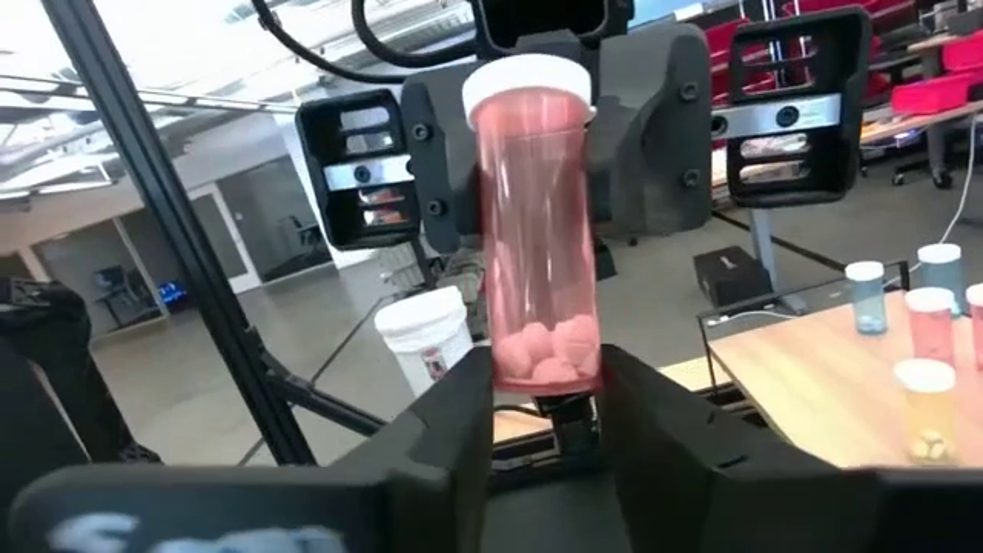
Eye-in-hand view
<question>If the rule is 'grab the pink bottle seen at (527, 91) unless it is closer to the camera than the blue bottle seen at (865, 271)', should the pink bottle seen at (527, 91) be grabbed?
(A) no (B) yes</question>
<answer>(A)</answer>
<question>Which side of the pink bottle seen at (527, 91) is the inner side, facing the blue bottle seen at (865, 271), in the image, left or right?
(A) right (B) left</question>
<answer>(A)</answer>
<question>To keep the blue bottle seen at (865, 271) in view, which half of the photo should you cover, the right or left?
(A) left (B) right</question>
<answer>(A)</answer>
